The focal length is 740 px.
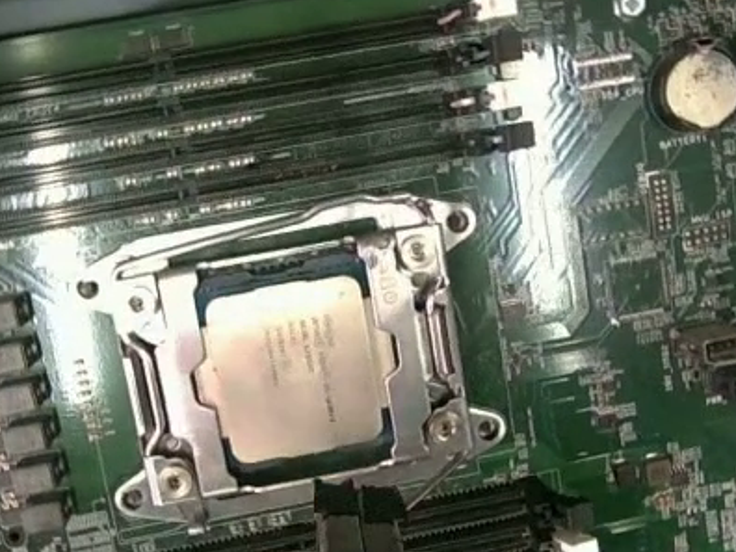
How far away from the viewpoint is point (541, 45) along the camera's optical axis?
7.39 inches

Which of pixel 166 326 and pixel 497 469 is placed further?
pixel 497 469

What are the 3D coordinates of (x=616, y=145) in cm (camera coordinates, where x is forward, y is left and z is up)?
(19.5, -6.4, 3.4)

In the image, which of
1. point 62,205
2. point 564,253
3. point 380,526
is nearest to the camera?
point 380,526

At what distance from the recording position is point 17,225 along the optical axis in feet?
0.576

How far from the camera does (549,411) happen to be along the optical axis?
0.204m

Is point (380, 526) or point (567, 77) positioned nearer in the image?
point (380, 526)

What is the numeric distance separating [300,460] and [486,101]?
0.332 feet

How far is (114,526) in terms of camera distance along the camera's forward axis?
192 millimetres

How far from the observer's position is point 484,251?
0.637 feet

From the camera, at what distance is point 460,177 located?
0.190 meters

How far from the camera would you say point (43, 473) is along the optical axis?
18.0 cm

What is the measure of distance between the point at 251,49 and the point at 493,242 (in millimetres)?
79

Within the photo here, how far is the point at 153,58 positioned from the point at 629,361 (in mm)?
147

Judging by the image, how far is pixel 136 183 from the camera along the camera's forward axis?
0.178m

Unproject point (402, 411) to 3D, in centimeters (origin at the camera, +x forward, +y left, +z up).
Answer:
(19.0, -0.8, -3.4)

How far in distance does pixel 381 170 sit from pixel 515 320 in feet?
0.176

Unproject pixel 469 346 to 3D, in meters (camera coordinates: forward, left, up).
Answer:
(0.198, -0.026, -0.018)

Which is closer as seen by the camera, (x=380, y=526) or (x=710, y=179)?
(x=380, y=526)

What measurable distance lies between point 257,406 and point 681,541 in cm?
12.7

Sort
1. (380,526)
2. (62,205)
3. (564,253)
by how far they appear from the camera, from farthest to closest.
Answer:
(564,253), (62,205), (380,526)

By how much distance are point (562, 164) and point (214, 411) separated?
0.358 feet

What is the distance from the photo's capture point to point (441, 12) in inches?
7.05
